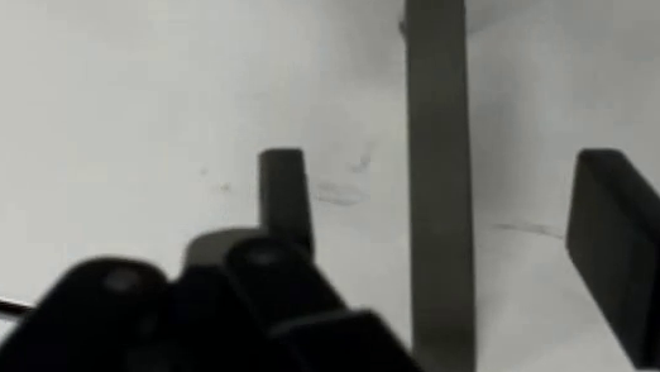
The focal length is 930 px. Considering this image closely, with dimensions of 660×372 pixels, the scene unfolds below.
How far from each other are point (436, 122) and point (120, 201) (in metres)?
0.078

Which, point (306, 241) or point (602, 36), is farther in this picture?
point (602, 36)

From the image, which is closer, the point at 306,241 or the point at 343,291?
the point at 306,241

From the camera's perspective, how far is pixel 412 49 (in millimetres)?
188

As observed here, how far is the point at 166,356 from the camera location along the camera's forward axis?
115 mm

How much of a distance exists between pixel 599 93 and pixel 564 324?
0.171 feet

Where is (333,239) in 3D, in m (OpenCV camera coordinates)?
(0.000, 0.012, 0.209)

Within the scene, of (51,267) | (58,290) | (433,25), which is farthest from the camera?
(51,267)

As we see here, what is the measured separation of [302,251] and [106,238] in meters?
0.097

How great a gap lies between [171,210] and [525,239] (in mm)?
80

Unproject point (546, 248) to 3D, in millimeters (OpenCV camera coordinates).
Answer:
(47, 13, 205)

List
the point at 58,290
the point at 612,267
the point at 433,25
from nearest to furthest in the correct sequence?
the point at 58,290 < the point at 612,267 < the point at 433,25

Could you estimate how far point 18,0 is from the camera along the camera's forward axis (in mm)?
227

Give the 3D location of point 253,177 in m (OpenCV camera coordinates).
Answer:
(-0.018, -0.002, 0.214)

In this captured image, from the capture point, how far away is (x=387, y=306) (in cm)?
20.6

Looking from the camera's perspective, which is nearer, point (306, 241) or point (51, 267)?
point (306, 241)

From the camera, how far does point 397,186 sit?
21.1cm

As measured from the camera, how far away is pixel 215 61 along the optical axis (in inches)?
8.65

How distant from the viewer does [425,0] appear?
0.189 metres

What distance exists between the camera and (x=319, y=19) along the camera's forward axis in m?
0.220

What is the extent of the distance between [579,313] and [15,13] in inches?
5.94

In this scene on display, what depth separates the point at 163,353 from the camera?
0.115 m

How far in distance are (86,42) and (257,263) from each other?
0.121 meters
